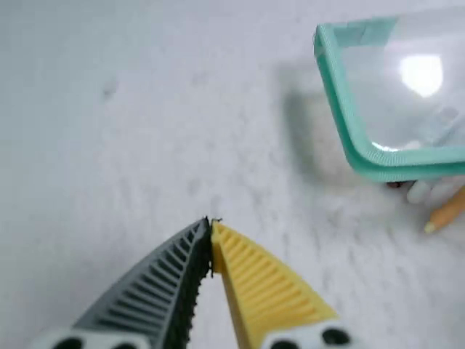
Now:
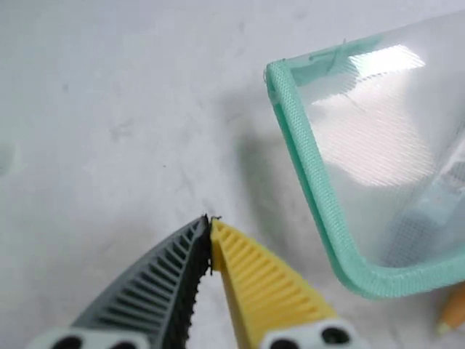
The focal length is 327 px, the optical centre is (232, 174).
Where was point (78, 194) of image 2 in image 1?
[162, 117]
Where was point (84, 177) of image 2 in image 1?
[168, 107]
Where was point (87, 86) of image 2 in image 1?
[180, 51]
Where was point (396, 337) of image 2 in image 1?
[391, 233]
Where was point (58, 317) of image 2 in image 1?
[135, 192]
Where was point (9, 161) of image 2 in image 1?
[115, 92]
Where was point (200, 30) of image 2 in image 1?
[269, 23]
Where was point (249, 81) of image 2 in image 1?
[300, 58]
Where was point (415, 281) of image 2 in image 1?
[404, 158]
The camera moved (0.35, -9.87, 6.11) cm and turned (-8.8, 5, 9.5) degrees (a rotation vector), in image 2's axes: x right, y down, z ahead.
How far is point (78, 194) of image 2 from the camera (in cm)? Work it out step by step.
Match in image 1: (162, 117)
Lens distortion: small
Corrected for the turn = (162, 117) rotated by (8.8, -5, -9.5) degrees = (115, 77)
Shift in y = 77 - 194 = -117 px
Pixels from centre = 77 - 174 = -97 px
Depth = (focal length · move down - pixels from centre · move ahead) / shift = (327 · (-9.87) - (-97) · 6.11) / (-117) = (-3227.49 - (-592.67)) / (-117) = -2634.82 / (-117) = 22.5 cm
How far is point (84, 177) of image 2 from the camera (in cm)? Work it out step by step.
Match in image 1: (168, 107)
Lens distortion: small
Corrected for the turn = (168, 107) rotated by (8.8, -5, -9.5) degrees = (119, 65)
Shift in y = 65 - 177 = -112 px
Pixels from centre = 65 - 174 = -109 px
Depth = (focal length · move down - pixels from centre · move ahead) / shift = (327 · (-9.87) - (-109) · 6.11) / (-112) = (-3227.49 - (-665.99)) / (-112) = -2561.5 / (-112) = 22.9 cm
